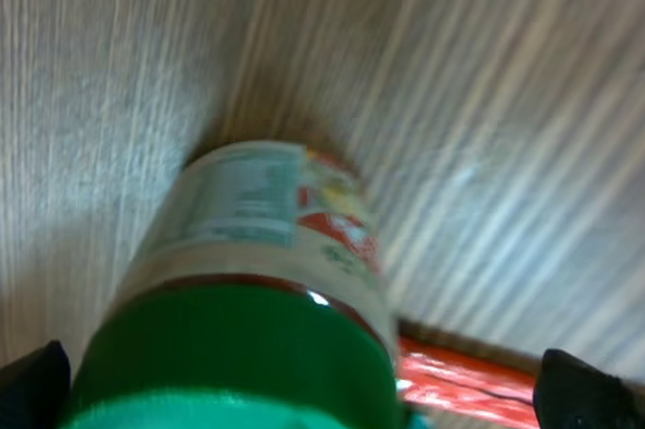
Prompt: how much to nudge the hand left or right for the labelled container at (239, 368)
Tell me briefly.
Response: 0.4 inches to the left or so.

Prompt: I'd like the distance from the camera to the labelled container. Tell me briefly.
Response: Its depth is about 2.8 inches.

